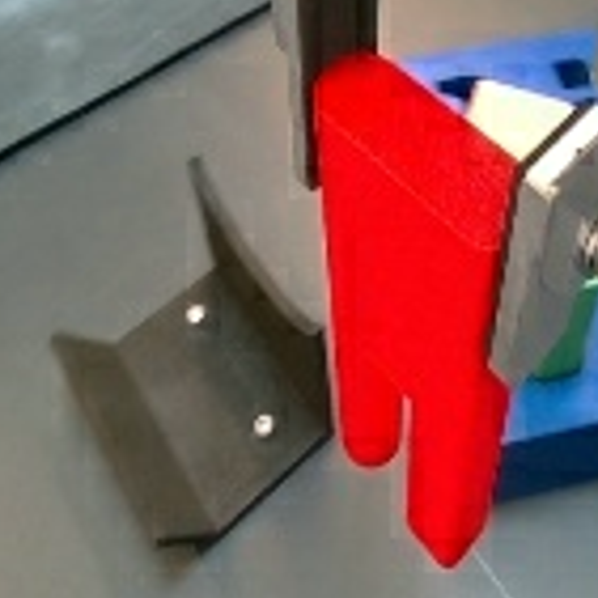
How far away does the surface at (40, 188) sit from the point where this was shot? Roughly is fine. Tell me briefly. It's 50 centimetres away.
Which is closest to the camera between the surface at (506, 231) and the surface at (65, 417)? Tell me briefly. The surface at (506, 231) sits closer.
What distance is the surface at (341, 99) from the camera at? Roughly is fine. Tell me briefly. 14 centimetres.
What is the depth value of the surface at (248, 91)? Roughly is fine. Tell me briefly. Close to 53 centimetres.
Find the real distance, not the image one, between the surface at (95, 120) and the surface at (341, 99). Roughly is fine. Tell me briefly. Approximately 43 centimetres.
